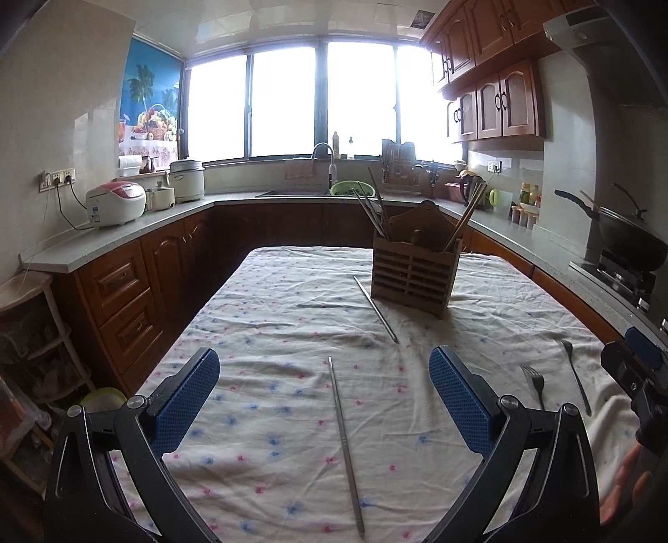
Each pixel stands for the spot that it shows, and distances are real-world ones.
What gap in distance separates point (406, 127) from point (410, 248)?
2.039 metres

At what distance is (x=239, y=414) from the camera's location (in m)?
0.231

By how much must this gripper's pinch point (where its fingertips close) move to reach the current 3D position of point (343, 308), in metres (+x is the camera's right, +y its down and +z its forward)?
(0.038, 0.023, 0.305)

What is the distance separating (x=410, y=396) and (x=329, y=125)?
2.214 m

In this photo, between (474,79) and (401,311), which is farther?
(474,79)

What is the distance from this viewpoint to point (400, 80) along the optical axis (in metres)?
1.733

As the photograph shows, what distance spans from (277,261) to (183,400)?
572 mm

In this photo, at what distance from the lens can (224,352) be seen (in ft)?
1.057

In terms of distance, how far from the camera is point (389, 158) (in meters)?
1.702

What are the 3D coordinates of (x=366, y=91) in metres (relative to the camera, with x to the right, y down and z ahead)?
(0.393, -1.588, 1.813)

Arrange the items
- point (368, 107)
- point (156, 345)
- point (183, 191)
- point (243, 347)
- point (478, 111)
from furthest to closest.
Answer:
point (368, 107)
point (183, 191)
point (478, 111)
point (156, 345)
point (243, 347)

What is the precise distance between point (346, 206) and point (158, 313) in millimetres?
1172

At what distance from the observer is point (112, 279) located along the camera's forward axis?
2.392 ft

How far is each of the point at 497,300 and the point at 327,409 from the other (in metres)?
0.422

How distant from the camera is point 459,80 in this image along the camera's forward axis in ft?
3.798

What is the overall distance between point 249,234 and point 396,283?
132.3 centimetres

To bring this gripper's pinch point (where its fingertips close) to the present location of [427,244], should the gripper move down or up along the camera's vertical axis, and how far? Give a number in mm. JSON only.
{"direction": "up", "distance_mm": 87}

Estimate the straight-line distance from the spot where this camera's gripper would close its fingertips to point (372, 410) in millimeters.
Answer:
165

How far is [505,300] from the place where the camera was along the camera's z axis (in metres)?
0.445

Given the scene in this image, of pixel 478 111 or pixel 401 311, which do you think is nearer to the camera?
pixel 401 311

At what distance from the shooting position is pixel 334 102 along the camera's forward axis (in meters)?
1.877

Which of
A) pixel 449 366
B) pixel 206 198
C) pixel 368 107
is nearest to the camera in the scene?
pixel 449 366

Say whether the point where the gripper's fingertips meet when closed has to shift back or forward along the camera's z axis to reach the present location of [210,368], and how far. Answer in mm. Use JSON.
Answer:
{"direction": "back", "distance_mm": 33}

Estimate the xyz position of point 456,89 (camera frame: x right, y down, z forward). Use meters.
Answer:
(0.972, -1.332, 1.308)

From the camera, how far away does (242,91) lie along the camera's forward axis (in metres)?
1.842

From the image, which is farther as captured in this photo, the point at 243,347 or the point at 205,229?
the point at 205,229

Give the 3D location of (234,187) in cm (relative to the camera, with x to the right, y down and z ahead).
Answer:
(-74.3, -74.5, 203.8)
